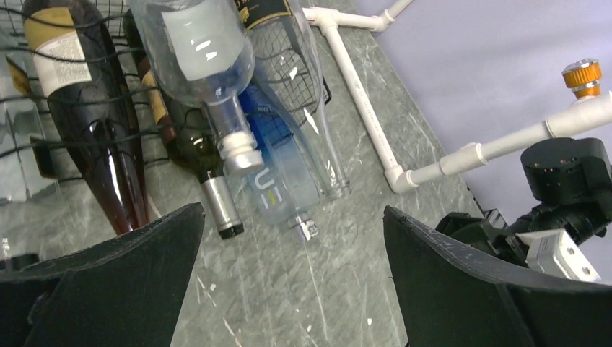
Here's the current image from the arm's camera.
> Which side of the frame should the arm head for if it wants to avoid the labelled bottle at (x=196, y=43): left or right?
right
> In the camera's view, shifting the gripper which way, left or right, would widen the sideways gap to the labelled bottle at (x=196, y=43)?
right
